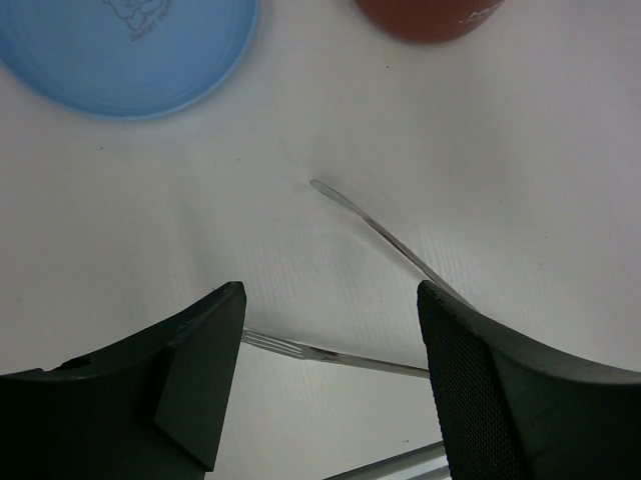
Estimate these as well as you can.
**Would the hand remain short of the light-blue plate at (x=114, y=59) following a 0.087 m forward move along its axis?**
Yes

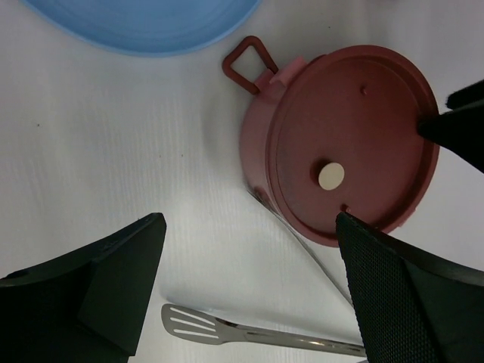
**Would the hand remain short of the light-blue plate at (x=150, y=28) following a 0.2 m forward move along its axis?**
No

